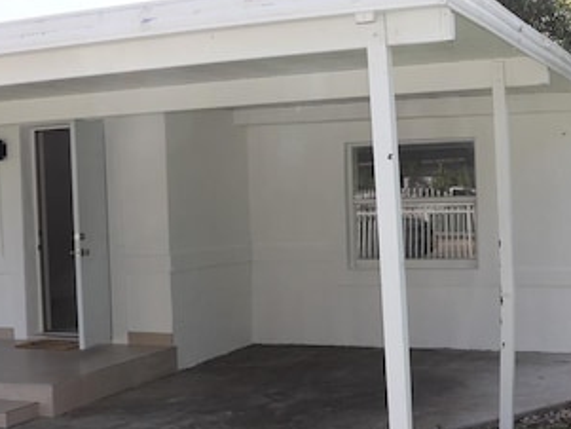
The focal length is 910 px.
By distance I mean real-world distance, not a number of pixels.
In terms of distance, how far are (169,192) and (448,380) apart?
3067 mm

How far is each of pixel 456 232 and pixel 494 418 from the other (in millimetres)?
3071

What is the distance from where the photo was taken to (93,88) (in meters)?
6.81

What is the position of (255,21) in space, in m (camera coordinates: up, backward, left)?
(0.85, -4.02, 0.13)

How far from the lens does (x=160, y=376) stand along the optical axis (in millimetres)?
8210

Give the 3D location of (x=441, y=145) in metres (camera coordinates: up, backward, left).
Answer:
(0.70, -9.24, -1.58)

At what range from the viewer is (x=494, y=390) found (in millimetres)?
7297

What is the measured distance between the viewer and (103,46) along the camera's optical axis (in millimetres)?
4598

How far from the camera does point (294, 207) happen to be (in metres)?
9.82

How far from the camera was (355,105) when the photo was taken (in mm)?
9362

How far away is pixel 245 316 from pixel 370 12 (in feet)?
21.1

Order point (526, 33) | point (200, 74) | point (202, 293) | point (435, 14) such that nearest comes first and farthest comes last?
point (435, 14) → point (526, 33) → point (200, 74) → point (202, 293)

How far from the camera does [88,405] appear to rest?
23.6 feet

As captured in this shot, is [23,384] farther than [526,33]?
Yes

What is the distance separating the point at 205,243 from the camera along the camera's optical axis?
911 cm

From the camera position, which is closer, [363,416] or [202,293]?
[363,416]

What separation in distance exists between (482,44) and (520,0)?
17620mm

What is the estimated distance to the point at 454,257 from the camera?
9.21m

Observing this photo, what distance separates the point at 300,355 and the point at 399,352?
5538 mm

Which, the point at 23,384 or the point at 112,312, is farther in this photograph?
the point at 112,312

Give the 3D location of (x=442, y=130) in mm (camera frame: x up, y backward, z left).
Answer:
(845, -9151, -1579)

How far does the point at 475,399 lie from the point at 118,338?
3469mm

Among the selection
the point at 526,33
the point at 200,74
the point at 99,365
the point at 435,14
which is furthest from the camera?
the point at 99,365
